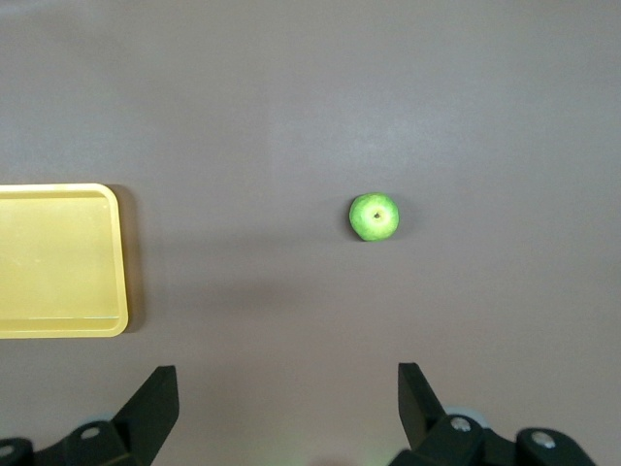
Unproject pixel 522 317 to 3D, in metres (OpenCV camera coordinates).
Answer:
(0.369, 0.147, 0.656)

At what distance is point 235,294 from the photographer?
65.9 cm

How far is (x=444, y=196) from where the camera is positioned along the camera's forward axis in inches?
24.71

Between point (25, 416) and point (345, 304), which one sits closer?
point (345, 304)

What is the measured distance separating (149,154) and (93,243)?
184 millimetres

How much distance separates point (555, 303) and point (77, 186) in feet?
2.73

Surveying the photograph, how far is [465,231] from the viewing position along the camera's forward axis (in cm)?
63.6

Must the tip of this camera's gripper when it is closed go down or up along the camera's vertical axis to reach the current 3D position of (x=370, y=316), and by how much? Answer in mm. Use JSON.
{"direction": "down", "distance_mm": 85}

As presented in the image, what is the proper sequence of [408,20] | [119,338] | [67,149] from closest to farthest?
[408,20] → [67,149] → [119,338]

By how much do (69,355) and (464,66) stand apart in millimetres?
851

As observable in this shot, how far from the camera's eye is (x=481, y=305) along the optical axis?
0.65 meters

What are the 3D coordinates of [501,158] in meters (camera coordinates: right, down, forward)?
(0.311, -0.125, 0.617)

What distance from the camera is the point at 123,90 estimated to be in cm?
61.2

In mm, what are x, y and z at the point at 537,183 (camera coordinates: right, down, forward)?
(374, -86, 621)

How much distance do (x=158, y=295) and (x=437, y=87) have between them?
58.8 cm

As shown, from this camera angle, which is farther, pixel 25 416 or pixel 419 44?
pixel 25 416

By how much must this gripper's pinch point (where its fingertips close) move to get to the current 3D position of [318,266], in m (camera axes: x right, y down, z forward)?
(0.021, -0.005, 0.485)

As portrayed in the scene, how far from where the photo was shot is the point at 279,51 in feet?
1.97

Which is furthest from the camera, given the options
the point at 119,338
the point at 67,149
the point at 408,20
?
the point at 119,338

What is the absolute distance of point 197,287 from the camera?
0.66 meters

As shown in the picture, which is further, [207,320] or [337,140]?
[207,320]

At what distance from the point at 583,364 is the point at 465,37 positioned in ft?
1.98

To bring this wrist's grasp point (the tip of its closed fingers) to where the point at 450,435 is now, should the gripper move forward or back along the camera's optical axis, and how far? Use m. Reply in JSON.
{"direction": "back", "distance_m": 0.064}

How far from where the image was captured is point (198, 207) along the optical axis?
2.091 feet

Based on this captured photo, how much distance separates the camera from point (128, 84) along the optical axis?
61.0 cm

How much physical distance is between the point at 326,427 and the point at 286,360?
151mm

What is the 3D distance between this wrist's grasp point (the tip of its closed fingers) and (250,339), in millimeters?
532
